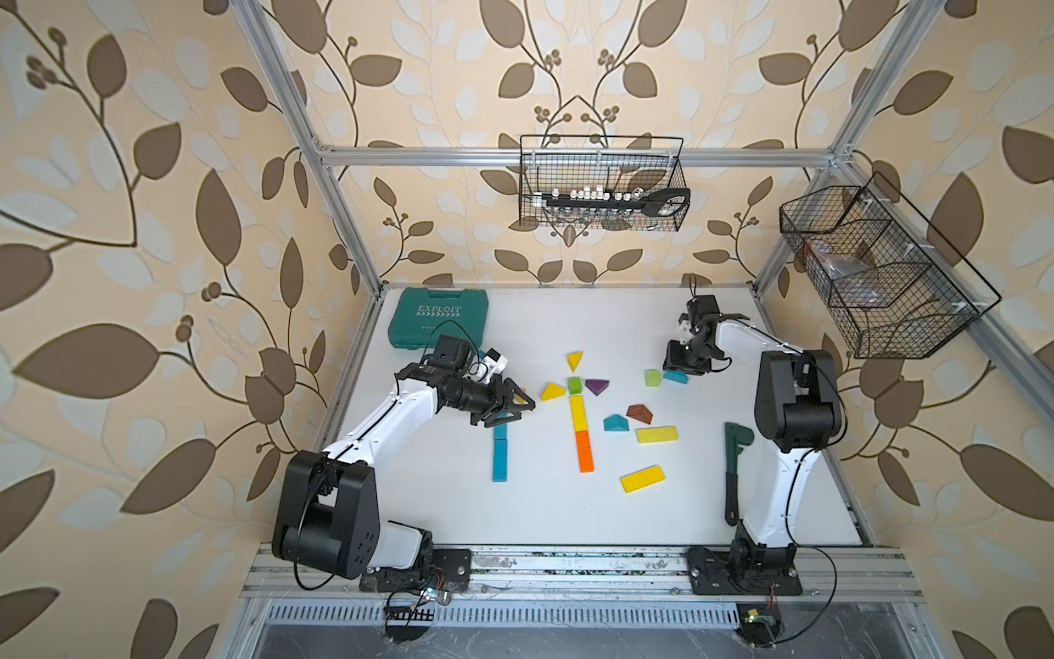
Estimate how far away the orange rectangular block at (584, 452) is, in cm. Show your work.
Endpoints: (581, 431), (588, 474)
Real span ≈ 9.4 cm
Apparent span = √((588 − 581)² + (474 − 431)²) = 44 px
Focal length ≈ 400 px
Depth = focal length × real span / apparent span = 400 × 9.4 / 44 = 85.5 cm
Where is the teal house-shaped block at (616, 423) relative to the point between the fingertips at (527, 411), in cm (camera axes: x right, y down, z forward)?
19.9, 5.2, 11.4
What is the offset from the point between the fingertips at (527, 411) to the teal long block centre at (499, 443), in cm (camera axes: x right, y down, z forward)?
-6.6, 9.3, 10.2
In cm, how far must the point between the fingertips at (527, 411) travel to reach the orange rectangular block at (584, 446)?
18.7
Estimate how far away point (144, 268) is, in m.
0.561
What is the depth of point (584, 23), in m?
0.755
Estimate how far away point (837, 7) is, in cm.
73.6
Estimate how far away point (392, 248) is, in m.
1.164
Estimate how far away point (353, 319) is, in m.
1.181
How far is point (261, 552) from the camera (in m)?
0.786
